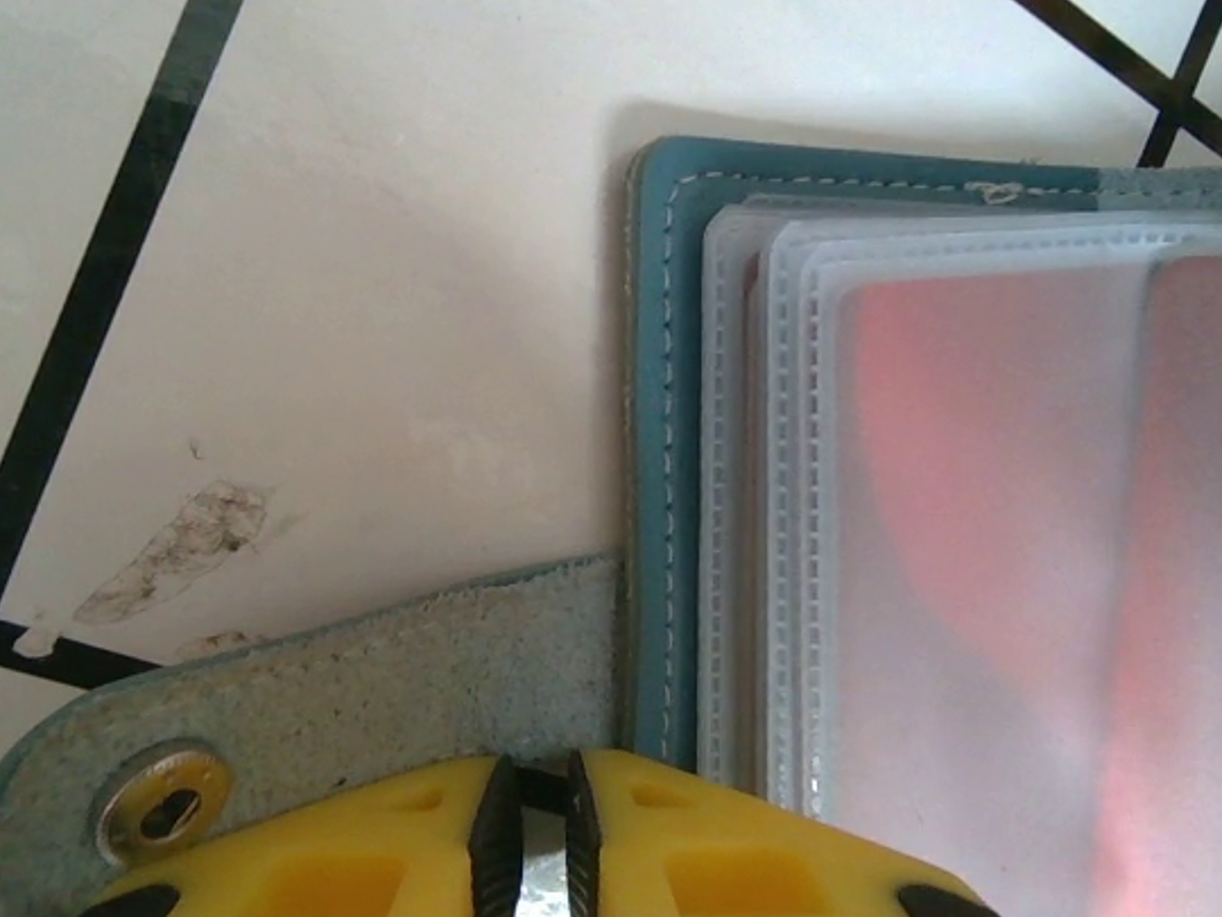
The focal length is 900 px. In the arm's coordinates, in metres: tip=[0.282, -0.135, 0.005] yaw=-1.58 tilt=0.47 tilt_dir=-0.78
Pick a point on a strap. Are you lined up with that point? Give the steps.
Strap: at (261, 741)
Going straight down, the gripper lands at: (538, 788)
Gap right in the image ≈ -0.028 m
Gap up in the image ≈ 0.011 m
Image right, in the arm's axes = (cos(yaw), sin(yaw)) = (cos(-1.58), sin(-1.58)) = (-0.009, -1.000)
Image up, in the arm's axes = (-sin(yaw), cos(yaw)) = (1.000, -0.009)
Move = gap right × image right + gap up × image up = -0.028 × (-0.009, -1.000) + 0.011 × (1.000, -0.009) = (0.011, 0.028) m
Goal = tip + move = (0.282, -0.135) + (0.011, 0.028) = (0.293, -0.107) m
Length of the move = √(0.011² + 0.028²) = 0.030 m
Lined up (within 0.02 m)? 0.030 ≥ 0.02, so no
